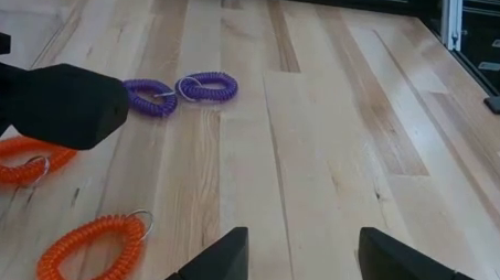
Along the hand's own axes, what displacement gets it to the orange keychain at 89,258?
(A) 120 mm to the right, 59 mm up, 86 mm forward (B) 120 mm to the left, 59 mm down, 86 mm forward (C) 120 mm to the left, 59 mm up, 86 mm forward (D) 120 mm to the right, 59 mm down, 86 mm forward
Answer: B
